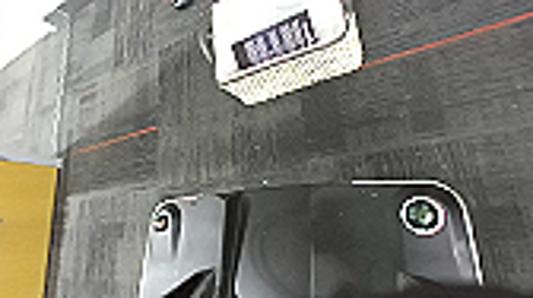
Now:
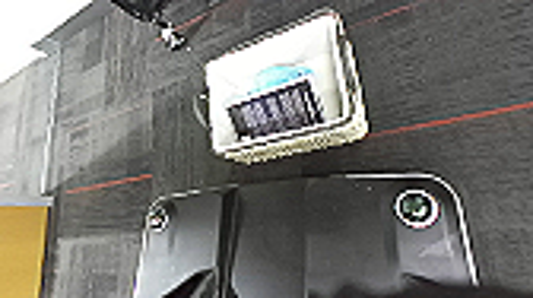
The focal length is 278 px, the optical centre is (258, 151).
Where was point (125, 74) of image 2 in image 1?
[132, 37]
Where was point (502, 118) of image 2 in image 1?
[488, 36]
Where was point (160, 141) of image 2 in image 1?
[166, 94]
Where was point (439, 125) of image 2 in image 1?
[430, 48]
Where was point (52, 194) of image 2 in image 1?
[61, 157]
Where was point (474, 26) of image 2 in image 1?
out of view
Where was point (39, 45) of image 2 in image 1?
[51, 18]
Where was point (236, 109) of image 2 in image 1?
[239, 46]
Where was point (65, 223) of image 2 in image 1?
[74, 181]
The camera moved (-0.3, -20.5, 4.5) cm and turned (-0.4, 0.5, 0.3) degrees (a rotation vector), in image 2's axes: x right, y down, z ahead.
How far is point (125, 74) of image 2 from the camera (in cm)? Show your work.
In image 1: (132, 37)
Lens distortion: small
With the camera's turn undone = (132, 37) rotated by (0.4, -0.5, -0.3) degrees = (128, 35)
Shift in y = 35 − 74 = -39 px
Pixels from centre = 35 − 151 = -116 px
Depth = (focal length × move down − pixels from centre × move ahead) / shift = (278 × (-20.5) − (-116) × 4.5) / (-39) = (-5699 − (-522)) / (-39) = -5177 / (-39) = 132.7 cm
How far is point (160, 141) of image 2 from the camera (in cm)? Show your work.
In image 1: (166, 94)
Lens distortion: small
With the camera's turn undone = (166, 94) rotated by (0.4, -0.5, -0.3) degrees = (163, 92)
Shift in y = 92 − 141 = -49 px
Pixels from centre = 92 − 151 = -59 px
Depth = (focal length × move down − pixels from centre × move ahead) / shift = (278 × (-20.5) − (-59) × 4.5) / (-49) = (-5699 − (-265.5)) / (-49) = -5433.5 / (-49) = 110.9 cm
